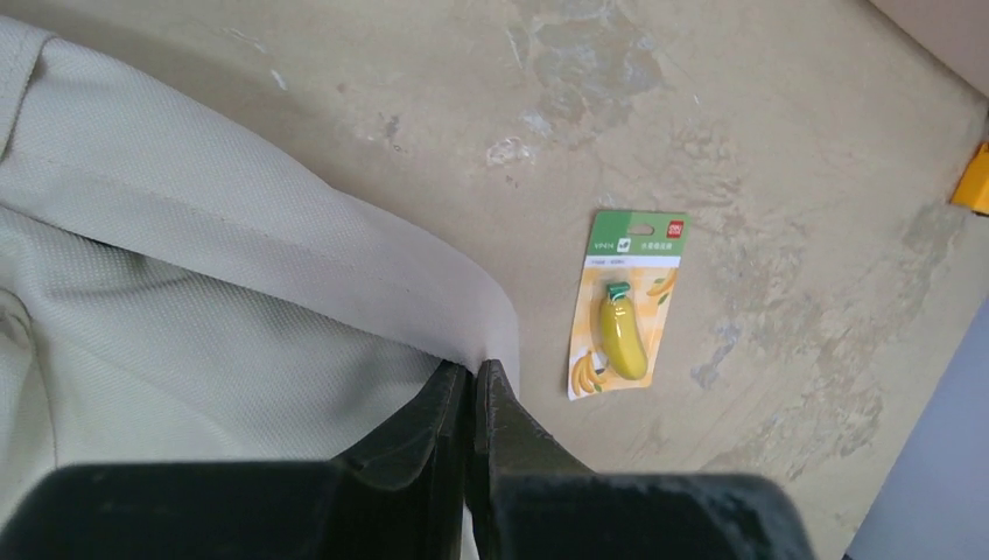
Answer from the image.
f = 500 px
**Question:** Please estimate the real-world length of the fruit-eraser pack, taking its longest visible dimension.
**Answer:** 129 mm

**Question:** What is the depth value of the fruit-eraser pack?
**Answer:** 325 mm

